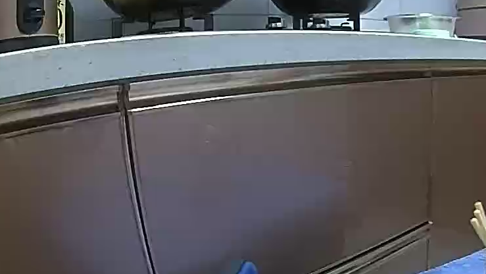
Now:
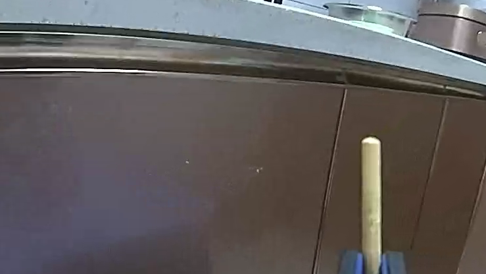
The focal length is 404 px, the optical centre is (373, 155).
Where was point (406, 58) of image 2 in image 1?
[463, 52]
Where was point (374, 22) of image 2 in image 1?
[430, 28]
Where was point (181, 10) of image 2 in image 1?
[335, 47]
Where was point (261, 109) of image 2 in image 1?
[385, 102]
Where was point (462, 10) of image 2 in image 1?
out of view
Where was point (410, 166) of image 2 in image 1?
[480, 132]
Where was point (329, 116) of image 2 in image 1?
[424, 102]
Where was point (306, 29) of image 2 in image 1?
[404, 46]
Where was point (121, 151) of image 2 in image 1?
[310, 139]
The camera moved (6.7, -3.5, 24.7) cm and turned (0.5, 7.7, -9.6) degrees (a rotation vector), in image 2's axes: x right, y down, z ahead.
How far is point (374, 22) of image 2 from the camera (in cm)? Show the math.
Same point in image 1: (430, 28)
Lens distortion: too large to triangulate
Depth by eye ≈ 101.8 cm
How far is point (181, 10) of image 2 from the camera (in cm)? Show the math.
Same point in image 1: (335, 47)
Lens distortion: too large to triangulate
Depth by eye ≈ 31.8 cm
